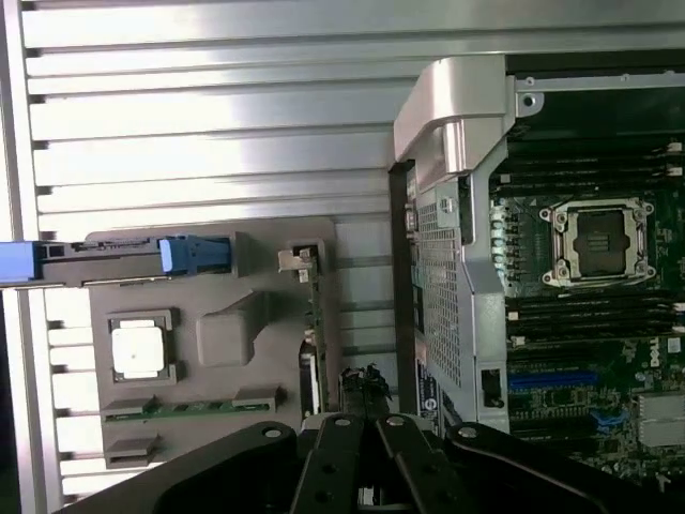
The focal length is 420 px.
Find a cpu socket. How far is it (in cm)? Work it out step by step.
Pixel: (597, 235)
Endpoints: (552, 245), (645, 241)
Span in pixels = sqrt((645 - 552)^2 + (245 - 241)^2) = 93 px
True span ≈ 8.4 cm
Depth = focal length * true span / span in pixels = 420 * 8.4 / 93 = 37.9 cm
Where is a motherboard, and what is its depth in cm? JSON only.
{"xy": [589, 213], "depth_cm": 36.5}
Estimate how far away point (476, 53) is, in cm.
37.6
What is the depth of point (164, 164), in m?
0.376
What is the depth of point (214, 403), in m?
0.366
